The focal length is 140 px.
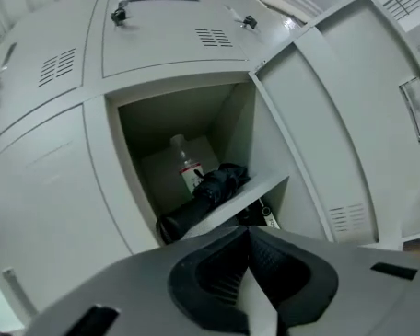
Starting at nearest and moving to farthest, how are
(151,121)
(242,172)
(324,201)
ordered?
(324,201) → (151,121) → (242,172)

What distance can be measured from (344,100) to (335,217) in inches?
8.43

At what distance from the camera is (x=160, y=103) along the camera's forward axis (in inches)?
9.32

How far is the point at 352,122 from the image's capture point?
124 mm

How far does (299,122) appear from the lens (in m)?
0.196

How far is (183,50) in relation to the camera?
19.2cm

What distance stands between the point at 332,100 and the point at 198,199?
26.4 centimetres

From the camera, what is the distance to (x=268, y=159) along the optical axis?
0.910 ft

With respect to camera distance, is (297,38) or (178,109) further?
(178,109)

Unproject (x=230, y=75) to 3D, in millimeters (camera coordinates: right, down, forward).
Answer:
(30, -165, 215)

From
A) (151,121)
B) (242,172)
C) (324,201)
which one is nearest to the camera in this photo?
(324,201)

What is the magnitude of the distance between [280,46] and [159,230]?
0.317 meters

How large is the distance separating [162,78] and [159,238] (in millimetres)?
204

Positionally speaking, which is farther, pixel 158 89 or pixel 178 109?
pixel 178 109

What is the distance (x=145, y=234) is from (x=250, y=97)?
0.277m

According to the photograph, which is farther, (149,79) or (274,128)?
(274,128)

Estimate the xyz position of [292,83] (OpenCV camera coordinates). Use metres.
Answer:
(0.131, -0.143, 0.180)

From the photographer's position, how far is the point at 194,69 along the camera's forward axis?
191 mm

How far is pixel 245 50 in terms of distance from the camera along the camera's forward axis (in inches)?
9.16

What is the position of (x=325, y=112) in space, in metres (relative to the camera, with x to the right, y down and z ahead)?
(0.172, -0.085, 0.154)

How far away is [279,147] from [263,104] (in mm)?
89

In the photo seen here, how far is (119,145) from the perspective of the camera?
157mm

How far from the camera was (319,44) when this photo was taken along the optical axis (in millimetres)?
117
